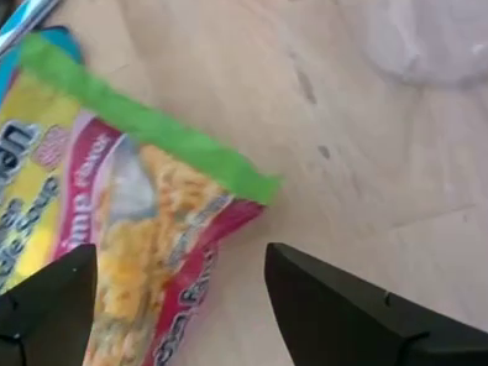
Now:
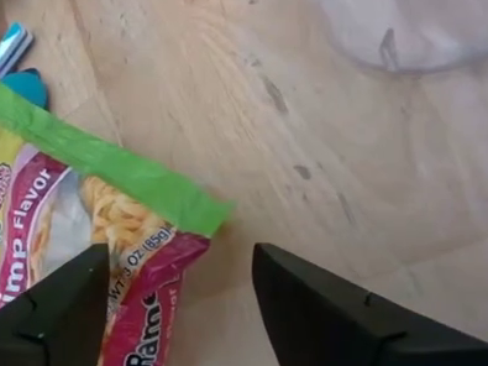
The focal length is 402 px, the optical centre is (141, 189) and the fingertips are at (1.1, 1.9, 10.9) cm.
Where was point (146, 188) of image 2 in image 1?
[202, 159]
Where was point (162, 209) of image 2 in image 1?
[219, 178]
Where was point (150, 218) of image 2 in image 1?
[210, 185]
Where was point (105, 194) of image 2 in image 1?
[166, 162]
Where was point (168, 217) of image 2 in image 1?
[226, 185]
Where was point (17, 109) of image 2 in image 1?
[74, 75]
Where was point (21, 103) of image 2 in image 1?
[77, 70]
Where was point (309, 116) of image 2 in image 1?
[333, 107]
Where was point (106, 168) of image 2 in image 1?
[162, 138]
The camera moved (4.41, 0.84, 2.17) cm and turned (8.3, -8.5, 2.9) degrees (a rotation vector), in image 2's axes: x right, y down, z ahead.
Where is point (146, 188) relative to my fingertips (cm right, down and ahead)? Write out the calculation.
Same point in image 1: (202, 159)
Lens distortion: small
Corrected for the turn = (202, 159) rotated by (-8.3, 8.5, -2.9) degrees = (265, 213)
Disparity in x = 265 − 146 = 119 px
Pixels from centre = 265 − 141 = 124 px
Depth = (focal length × move right − pixels from centre × move ahead) / disparity = (402 × 4.41 − 124 × 2.17) / 119 = (1772.82 − 269.08) / 119 = 1503.74 / 119 = 12.6 cm
Right of the camera = (x − centre x) × depth / focal length = (146 − 141) × 12.6 / 402 = 0.2 cm
Down from the camera = (y − centre y) × depth / focal length = (188 − 189) × 12.6 / 402 = 0.0 cm
From the fingertips = (right, down, depth) − fingertips = (0.2, 0.0, 12.6) − (1.1, 1.9, 10.9) = (-0.9, -1.9, 1.7) cm
Would closing now pinch that exact spot? no
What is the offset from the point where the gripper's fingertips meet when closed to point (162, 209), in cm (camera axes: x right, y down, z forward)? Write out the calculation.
Same point in image 1: (219, 178)
Lens distortion: small
Corrected for the turn = (219, 178) rotated by (-8.3, 8.5, -2.9) degrees = (285, 232)
Disparity in x = 285 − 162 = 123 px
Pixels from centre = 285 − 141 = 144 px
Depth = (focal length × move right − pixels from centre × move ahead) / disparity = (402 × 4.41 − 144 × 2.17) / 123 = (1772.82 − 312.48) / 123 = 1460.34 / 123 = 11.9 cm
Right of the camera = (x − centre x) × depth / focal length = (162 − 141) × 11.9 / 402 = 0.6 cm
Down from the camera = (y − centre y) × depth / focal length = (209 − 189) × 11.9 / 402 = 0.6 cm
From the fingertips = (right, down, depth) − fingertips = (0.6, 0.6, 11.9) − (1.1, 1.9, 10.9) = (-0.5, -1.3, 1.0) cm
Would closing now pinch that exact spot? maybe
